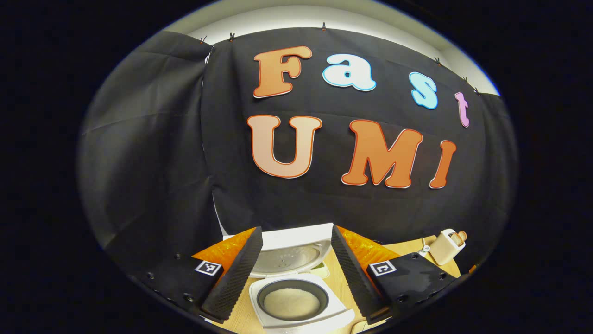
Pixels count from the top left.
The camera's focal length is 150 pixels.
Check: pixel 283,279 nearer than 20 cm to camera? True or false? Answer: false
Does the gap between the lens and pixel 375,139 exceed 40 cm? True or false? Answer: true
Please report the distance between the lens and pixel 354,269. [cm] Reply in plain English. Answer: From where the picture was taken, pixel 354,269 is about 7.2 cm away.
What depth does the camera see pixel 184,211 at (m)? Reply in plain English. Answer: The distance between the lens and pixel 184,211 is 0.546 m.
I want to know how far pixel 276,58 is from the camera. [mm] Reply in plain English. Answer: Relative to the camera, pixel 276,58 sits at a depth of 526 mm.
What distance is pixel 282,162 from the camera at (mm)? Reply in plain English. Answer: The camera sees pixel 282,162 at a depth of 681 mm.
